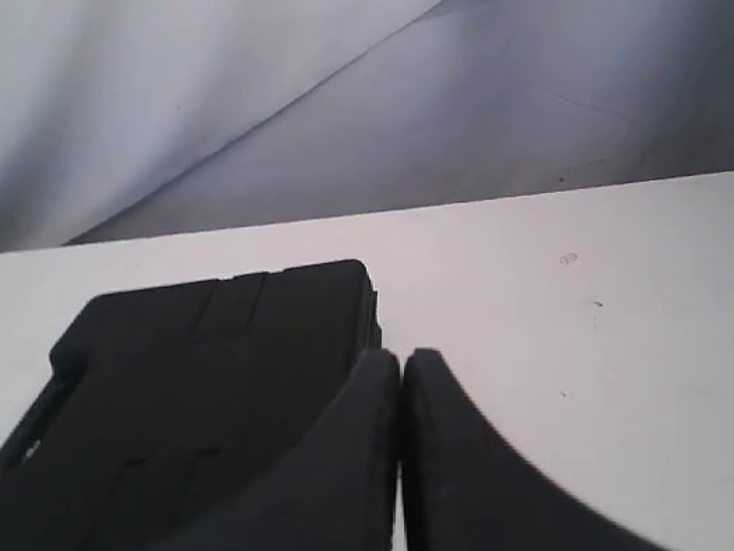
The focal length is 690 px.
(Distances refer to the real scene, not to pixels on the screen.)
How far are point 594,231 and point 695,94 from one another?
1.280 ft

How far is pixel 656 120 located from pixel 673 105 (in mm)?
26

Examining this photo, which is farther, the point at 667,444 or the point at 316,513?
the point at 667,444

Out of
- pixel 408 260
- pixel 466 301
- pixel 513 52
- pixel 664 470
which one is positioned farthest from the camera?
pixel 513 52

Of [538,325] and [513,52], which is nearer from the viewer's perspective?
[538,325]

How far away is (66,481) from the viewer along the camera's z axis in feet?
1.209

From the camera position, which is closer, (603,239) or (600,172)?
(603,239)

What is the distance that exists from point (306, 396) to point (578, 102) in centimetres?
62.5

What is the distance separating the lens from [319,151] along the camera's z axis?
3.011 ft

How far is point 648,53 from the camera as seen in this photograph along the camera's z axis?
0.819 m

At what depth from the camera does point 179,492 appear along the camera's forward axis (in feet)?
1.136

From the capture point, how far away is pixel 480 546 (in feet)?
0.197

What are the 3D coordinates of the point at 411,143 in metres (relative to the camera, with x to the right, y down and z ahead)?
(0.059, -0.175, 0.902)

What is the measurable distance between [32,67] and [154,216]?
241 mm

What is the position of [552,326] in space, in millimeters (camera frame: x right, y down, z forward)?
(131, 36, 484)

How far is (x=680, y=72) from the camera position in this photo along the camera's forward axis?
0.829m

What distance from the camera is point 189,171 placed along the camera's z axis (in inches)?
37.10

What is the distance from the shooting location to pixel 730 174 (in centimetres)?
62.0

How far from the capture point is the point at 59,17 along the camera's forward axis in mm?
826

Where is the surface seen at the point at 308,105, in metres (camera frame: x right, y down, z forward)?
(-0.076, -0.219, 0.883)

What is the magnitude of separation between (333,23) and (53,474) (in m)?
0.619

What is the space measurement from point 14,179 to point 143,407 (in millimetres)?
670

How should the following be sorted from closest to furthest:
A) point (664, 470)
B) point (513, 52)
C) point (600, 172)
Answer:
point (664, 470) → point (513, 52) → point (600, 172)
